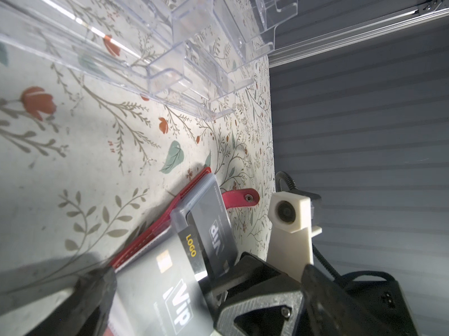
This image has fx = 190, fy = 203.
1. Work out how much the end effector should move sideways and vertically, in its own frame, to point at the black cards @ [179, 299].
Left by 1.8 centimetres and down by 3.5 centimetres.
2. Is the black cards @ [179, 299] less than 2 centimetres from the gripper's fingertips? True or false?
False.
